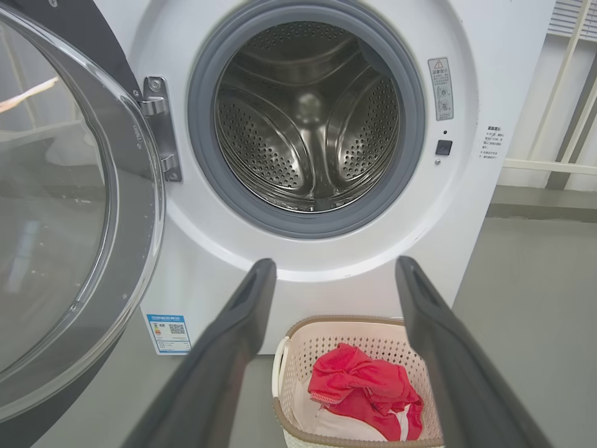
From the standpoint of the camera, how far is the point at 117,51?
312 mm

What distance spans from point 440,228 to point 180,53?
437 mm

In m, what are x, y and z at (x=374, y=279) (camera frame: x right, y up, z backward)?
(0.133, -0.098, -0.524)

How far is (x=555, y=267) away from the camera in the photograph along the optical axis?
885 mm

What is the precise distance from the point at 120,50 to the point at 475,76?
40.5 cm

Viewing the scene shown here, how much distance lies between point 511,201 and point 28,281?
1497 mm

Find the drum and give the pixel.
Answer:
(306, 118)

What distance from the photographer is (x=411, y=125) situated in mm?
407

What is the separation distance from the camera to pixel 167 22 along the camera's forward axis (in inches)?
13.98

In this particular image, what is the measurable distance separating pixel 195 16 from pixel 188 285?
399 mm

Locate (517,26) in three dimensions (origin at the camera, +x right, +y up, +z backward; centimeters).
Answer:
(26.5, 24.1, -32.8)

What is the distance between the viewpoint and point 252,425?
0.526 m

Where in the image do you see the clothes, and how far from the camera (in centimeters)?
(365, 397), 43.2 centimeters

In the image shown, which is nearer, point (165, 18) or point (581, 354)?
point (165, 18)

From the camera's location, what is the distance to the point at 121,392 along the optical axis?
58.9cm

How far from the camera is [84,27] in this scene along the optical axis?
272mm

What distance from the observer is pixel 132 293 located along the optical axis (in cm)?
30.1

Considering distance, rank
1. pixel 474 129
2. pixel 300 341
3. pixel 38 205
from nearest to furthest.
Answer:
pixel 38 205, pixel 474 129, pixel 300 341

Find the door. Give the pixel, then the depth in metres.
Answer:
[30,217], 0.264 metres

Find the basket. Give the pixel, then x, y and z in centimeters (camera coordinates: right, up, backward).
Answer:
(301, 348), at (0.7, -22.3, -55.4)

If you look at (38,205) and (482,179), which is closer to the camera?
(38,205)
